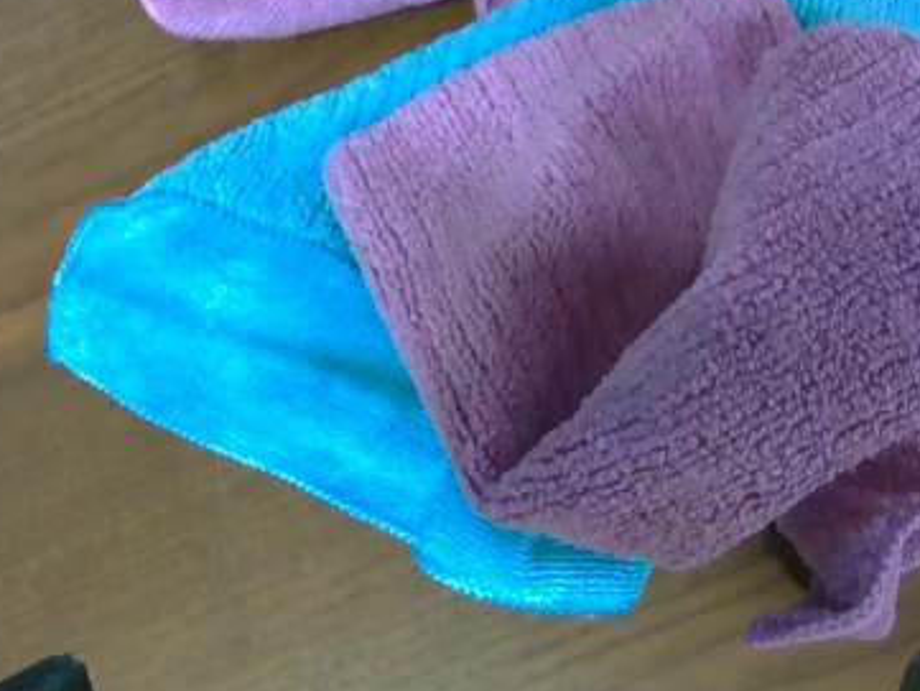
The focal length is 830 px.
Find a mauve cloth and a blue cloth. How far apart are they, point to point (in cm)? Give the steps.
Mauve cloth: pixel (806, 304), depth ≈ 14.3 cm
Blue cloth: pixel (217, 322), depth ≈ 24.2 cm
Gap in the image plane ≈ 13.4 cm
Depth gap = 24.2 - 14.3 = 9.9 cm
Total distance = sqrt(gap in the image plane^2 + depth gap^2) = sqrt(13.4^2 + 9.9^2) = 16.7 cm
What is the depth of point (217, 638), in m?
0.228
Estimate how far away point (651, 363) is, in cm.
15.5
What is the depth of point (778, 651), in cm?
20.8
